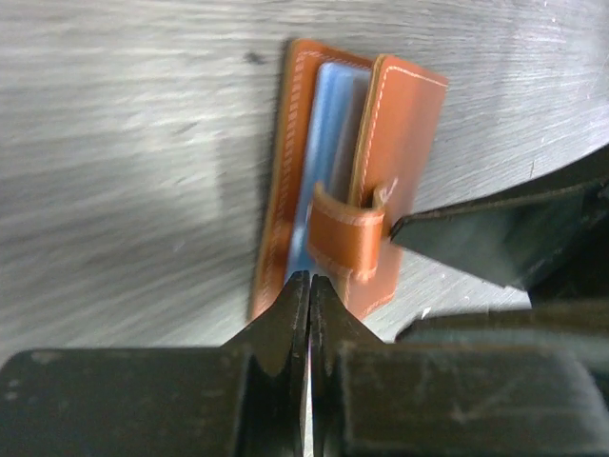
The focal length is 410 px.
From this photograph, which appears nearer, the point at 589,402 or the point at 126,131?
the point at 589,402

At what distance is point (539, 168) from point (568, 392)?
0.353 metres

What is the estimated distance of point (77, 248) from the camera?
0.105 m

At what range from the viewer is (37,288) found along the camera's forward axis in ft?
0.334

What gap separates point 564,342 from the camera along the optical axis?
114mm

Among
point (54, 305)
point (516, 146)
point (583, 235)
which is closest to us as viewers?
point (54, 305)

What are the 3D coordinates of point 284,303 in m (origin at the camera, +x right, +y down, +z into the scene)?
(-0.005, 0.020, 0.109)

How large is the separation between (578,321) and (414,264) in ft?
0.397

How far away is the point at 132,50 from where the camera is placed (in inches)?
3.86

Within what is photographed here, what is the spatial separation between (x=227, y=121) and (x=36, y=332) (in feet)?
0.248

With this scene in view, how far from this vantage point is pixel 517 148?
28.3 cm

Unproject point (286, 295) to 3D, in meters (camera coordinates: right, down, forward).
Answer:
(-0.005, 0.019, 0.115)

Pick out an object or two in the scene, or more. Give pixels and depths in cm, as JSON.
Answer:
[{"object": "card holder", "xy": [407, 114], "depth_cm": 14.4}]

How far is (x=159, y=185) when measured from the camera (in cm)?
11.4

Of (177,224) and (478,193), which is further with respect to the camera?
(478,193)

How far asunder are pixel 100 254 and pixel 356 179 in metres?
0.079

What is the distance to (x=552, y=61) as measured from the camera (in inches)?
10.84

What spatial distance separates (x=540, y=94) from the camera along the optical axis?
281 millimetres
